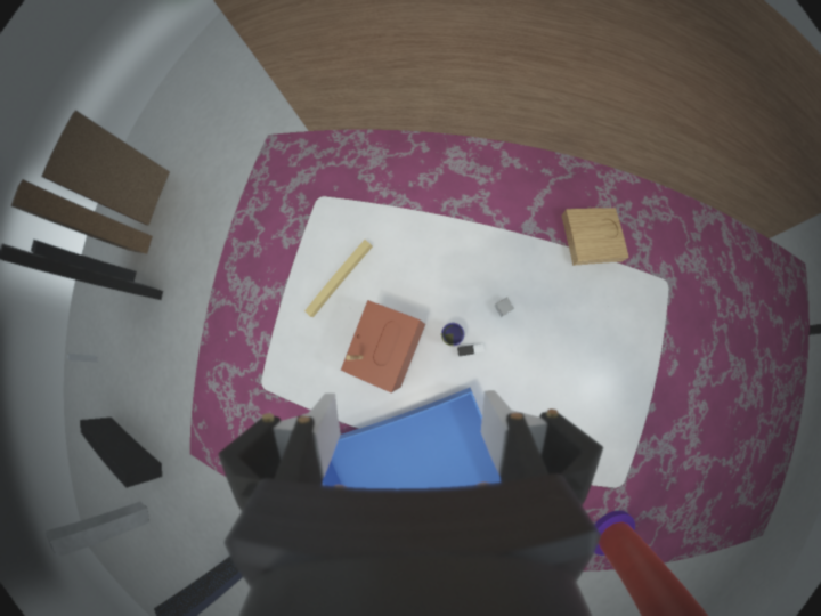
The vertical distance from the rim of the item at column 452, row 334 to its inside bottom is 1.0 inches.
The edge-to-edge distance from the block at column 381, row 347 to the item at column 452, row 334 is 1.1 inches.
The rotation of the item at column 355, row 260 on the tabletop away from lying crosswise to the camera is 49°.
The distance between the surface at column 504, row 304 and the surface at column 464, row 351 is 3.6 inches.
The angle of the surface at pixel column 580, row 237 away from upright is 90°.
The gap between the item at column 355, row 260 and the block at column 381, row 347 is 3.1 inches.
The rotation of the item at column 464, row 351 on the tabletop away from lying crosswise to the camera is 8°.
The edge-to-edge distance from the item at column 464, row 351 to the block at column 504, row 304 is 1.9 inches.
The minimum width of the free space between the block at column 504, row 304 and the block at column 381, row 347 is 4.2 inches.
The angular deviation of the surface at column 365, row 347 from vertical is 90°.
